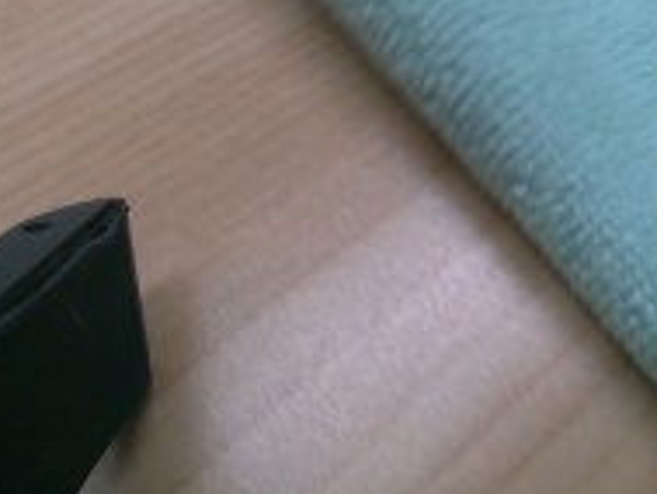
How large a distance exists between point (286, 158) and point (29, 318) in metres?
0.049

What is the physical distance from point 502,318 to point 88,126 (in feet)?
0.220

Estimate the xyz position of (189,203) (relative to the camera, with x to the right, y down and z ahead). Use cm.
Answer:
(-1.9, -0.6, 11.1)

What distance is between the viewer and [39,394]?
2.88 inches

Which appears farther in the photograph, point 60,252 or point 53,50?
point 53,50

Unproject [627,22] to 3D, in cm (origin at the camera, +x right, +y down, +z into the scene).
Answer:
(4.2, -3.2, 10.1)

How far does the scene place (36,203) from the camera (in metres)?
0.114

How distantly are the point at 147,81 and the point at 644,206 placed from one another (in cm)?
7.6

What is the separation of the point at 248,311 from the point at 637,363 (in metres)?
0.051

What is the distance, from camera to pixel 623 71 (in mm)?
98

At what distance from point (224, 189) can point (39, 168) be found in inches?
1.07

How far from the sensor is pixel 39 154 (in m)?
0.117

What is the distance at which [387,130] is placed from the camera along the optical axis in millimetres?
112

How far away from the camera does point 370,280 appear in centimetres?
10.3

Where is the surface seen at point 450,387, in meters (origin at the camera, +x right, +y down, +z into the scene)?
(0.016, 0.018, 0.096)

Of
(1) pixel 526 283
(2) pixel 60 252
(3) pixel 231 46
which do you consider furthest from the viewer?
(3) pixel 231 46

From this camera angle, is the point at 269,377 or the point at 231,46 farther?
the point at 231,46

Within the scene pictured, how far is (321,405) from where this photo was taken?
9.7 centimetres

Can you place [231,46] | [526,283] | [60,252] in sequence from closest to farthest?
[60,252], [526,283], [231,46]

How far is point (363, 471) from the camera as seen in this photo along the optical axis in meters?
0.094

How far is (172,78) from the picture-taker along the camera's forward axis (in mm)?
120

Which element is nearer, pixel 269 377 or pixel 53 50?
pixel 269 377
